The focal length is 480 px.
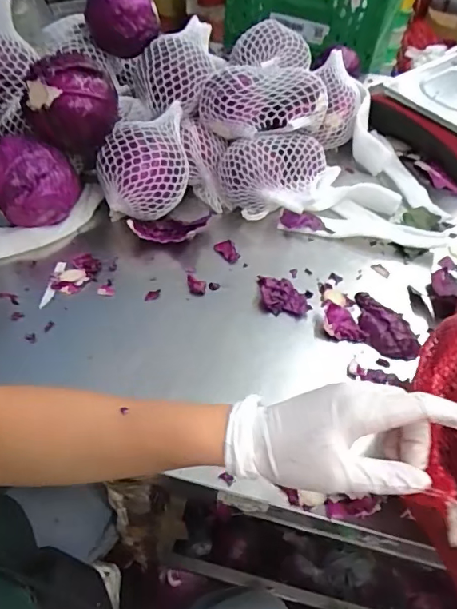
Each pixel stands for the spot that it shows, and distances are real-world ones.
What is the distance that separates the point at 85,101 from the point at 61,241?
210mm

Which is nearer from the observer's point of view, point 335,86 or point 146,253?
point 146,253

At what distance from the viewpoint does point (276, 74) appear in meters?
0.835

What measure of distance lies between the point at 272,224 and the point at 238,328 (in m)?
0.261

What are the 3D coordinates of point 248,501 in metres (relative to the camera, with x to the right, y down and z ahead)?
(0.021, 0.207, 0.506)

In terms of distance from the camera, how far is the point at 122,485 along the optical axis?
586mm

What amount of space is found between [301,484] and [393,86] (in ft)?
3.172

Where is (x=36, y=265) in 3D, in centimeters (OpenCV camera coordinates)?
(-28.3, -5.7, 72.2)

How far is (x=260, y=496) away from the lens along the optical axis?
0.500m

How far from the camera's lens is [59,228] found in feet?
2.490

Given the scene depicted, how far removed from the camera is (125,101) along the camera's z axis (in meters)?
0.866

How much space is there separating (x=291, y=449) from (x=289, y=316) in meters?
0.376

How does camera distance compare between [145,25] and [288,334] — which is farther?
[145,25]

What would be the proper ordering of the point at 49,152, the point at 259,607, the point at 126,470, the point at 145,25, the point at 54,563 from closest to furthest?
the point at 126,470 < the point at 54,563 < the point at 259,607 < the point at 49,152 < the point at 145,25

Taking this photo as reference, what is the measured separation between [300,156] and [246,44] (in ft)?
1.005

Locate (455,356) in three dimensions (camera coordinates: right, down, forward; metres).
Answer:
(0.157, 0.036, 0.332)

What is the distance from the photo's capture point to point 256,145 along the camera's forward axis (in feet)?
2.607

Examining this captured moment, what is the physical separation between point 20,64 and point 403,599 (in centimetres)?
139.1

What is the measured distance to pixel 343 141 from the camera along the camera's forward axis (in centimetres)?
103.1

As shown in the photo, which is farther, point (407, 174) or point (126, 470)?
point (407, 174)

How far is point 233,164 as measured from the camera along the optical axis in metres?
0.805

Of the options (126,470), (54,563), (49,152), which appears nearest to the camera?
(126,470)

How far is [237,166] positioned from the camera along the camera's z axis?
2.623 feet
